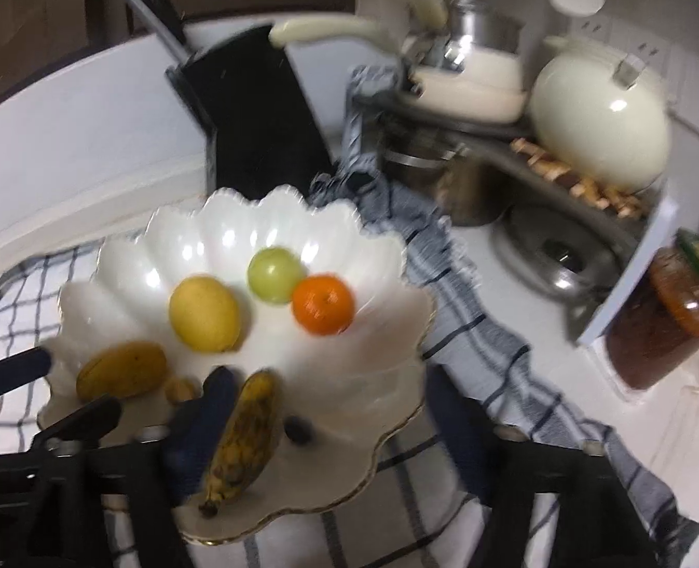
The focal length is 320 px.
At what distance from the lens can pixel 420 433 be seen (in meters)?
0.203

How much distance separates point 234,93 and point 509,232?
32.0 cm

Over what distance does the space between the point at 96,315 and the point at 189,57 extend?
0.845 ft

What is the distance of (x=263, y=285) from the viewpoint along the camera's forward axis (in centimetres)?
25.3

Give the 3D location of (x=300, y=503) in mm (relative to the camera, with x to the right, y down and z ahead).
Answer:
(-21, 99, 118)

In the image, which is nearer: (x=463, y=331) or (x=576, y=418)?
(x=576, y=418)

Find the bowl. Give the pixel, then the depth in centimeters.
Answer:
(378,258), 25.0 centimeters

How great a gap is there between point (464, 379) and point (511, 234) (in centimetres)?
16.8

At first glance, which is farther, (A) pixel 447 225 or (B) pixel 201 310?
(A) pixel 447 225

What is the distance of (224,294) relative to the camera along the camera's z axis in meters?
0.216

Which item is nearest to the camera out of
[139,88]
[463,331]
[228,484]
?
[228,484]

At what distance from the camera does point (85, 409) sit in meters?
0.097

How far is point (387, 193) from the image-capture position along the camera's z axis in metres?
0.362

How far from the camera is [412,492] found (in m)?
0.174

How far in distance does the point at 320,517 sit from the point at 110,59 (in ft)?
1.711

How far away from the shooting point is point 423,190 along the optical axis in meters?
0.357

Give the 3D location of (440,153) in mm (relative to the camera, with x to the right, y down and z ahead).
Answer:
(102, -142, 322)

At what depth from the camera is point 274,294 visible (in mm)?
255
